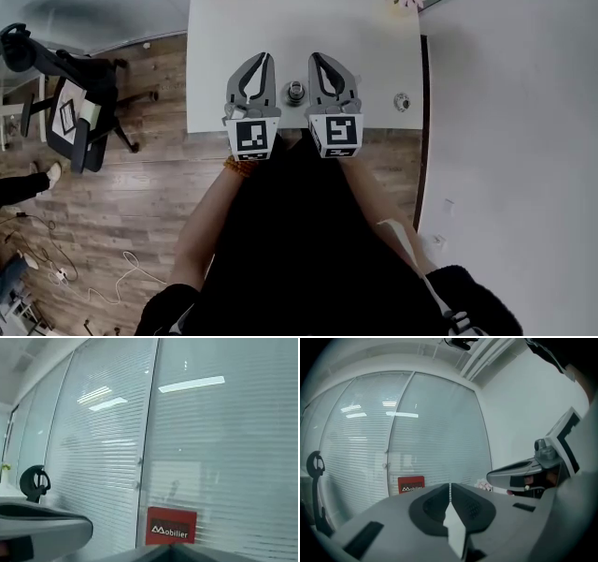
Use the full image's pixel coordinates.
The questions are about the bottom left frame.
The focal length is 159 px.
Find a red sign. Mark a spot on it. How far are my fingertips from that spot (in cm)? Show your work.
Where the fingertips would meet: at (161, 541), depth ~ 10.7 cm
Red sign: at (170, 525), depth ~ 51.8 cm
Ahead = object depth - fingertip depth = 51.8 - 10.7 = 41.1 cm
Right of the fingertips ~ 0.6 cm
Down from the fingertips ~ 14.8 cm
Distance = sqrt(ahead**2 + right**2 + down**2) = sqrt(41.1**2 + 0.6**2 + 14.8**2) = 43.7 cm
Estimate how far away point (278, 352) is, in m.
0.472
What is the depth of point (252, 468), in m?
0.490
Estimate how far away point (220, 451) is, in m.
0.546
